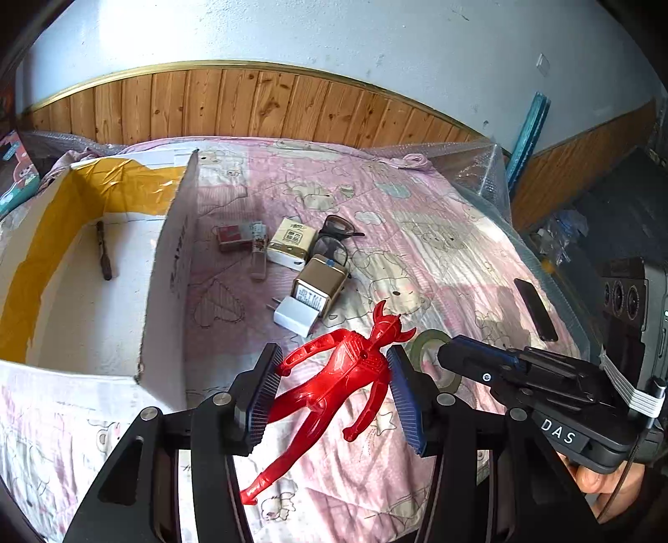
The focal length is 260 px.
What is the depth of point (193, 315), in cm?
25.6
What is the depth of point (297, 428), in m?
0.212
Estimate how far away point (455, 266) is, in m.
0.464
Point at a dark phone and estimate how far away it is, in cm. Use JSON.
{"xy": [543, 325], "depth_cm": 42.9}
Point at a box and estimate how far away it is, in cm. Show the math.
Position in the image: (288, 247)
Edges: (272, 237), (308, 250)
Span in pixels = √((308 - 272)² + (250 - 237)²) = 38 px
Real span ≈ 5.3 cm
Distance from the camera = focal length × real span / span in pixels = 260 × 5.3 / 38 = 36.3 cm
